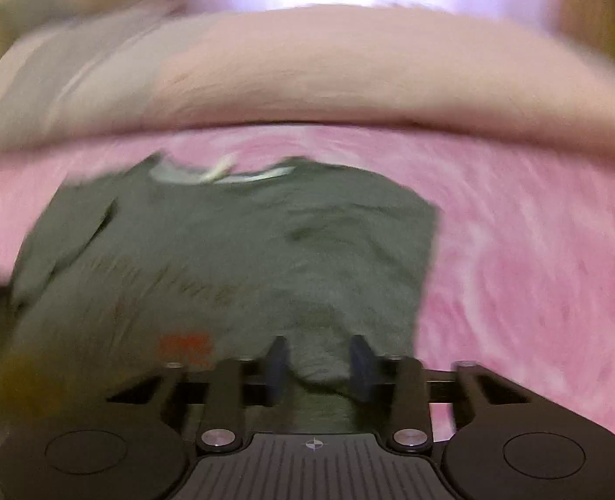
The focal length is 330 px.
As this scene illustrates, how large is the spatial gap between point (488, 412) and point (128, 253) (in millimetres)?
302

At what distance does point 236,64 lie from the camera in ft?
1.311

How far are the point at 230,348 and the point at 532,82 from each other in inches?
18.75

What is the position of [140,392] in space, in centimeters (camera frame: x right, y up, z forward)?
(-4.5, -3.8, 7.4)

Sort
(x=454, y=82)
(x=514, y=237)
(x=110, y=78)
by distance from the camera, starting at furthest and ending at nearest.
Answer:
(x=110, y=78), (x=454, y=82), (x=514, y=237)

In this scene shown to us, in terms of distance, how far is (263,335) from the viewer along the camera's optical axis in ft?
0.695

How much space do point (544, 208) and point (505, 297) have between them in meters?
0.147

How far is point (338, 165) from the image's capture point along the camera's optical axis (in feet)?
1.091

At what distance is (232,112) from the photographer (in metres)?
0.422

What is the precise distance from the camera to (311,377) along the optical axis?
0.187m

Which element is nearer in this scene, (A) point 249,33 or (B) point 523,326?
(B) point 523,326

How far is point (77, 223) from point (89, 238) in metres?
0.045

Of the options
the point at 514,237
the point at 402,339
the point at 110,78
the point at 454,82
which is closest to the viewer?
the point at 402,339

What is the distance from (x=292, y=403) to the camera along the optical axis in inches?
7.02

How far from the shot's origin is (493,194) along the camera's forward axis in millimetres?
301

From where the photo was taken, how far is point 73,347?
0.207m

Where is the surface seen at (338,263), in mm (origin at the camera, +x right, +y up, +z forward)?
(24, -10, 250)

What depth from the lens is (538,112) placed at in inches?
12.68

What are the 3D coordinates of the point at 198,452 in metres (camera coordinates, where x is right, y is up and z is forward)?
(-0.022, -0.040, 0.054)

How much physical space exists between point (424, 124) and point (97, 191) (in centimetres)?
42.7

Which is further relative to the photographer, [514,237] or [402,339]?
[514,237]

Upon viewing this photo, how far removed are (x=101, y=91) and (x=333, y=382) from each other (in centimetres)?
58.0

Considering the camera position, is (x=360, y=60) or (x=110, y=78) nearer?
(x=360, y=60)
